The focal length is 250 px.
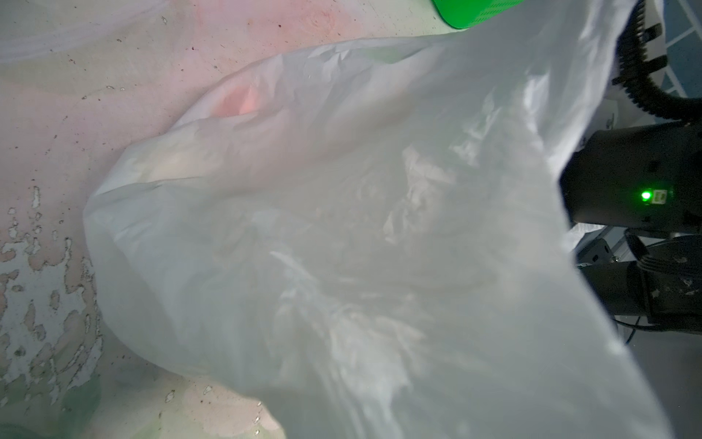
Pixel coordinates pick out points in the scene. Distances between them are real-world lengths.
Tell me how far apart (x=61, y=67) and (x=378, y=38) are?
1.120 ft

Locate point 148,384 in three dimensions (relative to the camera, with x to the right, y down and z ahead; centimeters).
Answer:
(-15.2, 10.5, 19.2)

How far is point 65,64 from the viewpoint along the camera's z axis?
219mm

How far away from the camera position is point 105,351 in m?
0.188

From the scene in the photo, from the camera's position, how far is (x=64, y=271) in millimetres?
190

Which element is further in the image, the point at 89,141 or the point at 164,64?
the point at 164,64

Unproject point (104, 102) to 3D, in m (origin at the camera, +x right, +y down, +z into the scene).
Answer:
(-0.214, -0.116, 0.222)

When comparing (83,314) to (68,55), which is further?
(68,55)

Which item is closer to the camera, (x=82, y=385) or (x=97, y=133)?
(x=82, y=385)

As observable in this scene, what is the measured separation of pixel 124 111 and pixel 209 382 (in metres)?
0.239

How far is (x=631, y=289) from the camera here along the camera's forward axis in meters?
0.288

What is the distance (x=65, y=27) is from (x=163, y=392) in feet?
1.033

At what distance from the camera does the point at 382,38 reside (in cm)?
33.7

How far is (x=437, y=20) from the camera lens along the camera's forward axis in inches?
14.96

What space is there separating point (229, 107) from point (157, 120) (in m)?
0.066

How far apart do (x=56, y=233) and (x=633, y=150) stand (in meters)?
0.359

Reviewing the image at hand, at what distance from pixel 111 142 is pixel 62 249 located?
92 millimetres

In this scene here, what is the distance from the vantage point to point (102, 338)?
0.621 ft

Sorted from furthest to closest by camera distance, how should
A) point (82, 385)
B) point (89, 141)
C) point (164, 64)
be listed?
point (164, 64)
point (89, 141)
point (82, 385)

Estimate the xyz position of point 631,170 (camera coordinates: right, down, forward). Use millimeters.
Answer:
(123, -28, 104)

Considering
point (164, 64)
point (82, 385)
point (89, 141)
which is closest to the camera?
point (82, 385)

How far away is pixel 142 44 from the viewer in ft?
0.793

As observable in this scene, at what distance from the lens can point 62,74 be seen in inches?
8.52
